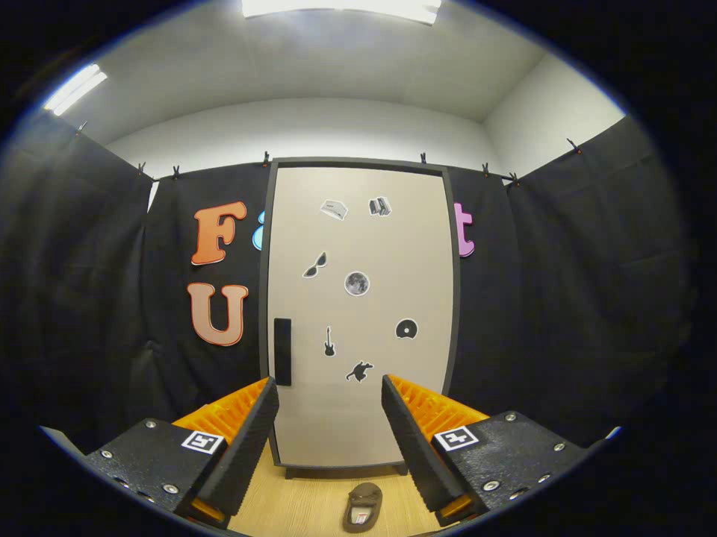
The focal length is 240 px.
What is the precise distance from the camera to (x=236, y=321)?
87.6cm

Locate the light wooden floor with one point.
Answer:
[297,499]

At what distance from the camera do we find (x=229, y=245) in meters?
0.930

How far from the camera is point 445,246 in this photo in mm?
449

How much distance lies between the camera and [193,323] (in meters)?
0.850

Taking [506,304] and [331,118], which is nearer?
[506,304]

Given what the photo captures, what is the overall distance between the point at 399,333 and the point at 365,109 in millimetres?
1869

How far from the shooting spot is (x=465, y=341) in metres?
0.974

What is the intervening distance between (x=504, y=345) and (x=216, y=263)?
1369mm

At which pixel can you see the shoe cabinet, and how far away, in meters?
(396, 246), 0.437 meters

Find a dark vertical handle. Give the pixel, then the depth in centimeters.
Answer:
(282,351), 37.0 centimeters

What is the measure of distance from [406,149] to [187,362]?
6.196 feet

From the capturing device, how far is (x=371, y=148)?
4.604 ft

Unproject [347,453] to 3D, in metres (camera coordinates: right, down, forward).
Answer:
(-0.005, 0.446, 0.374)

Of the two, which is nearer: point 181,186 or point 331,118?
point 181,186

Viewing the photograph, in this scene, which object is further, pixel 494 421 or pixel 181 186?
pixel 181 186

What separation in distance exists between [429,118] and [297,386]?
212.1 centimetres

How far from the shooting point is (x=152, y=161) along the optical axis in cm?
118.9

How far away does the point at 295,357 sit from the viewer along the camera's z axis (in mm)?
386

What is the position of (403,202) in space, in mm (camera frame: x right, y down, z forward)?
(89, -145, 451)
